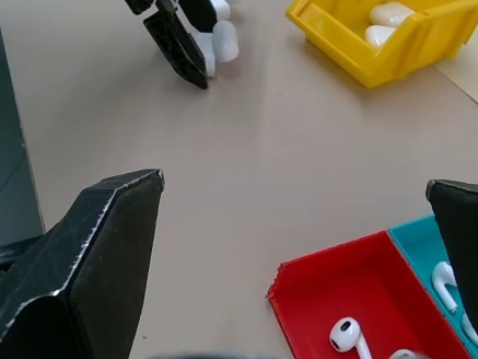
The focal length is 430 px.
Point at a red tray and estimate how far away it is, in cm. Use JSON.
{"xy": [362, 279], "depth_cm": 25.7}
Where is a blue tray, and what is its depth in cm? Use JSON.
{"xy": [418, 239], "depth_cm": 27.4}
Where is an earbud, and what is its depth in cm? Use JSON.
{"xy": [345, 336], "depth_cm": 22.6}
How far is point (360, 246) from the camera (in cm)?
24.6
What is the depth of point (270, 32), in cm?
43.0
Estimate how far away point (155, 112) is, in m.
0.33
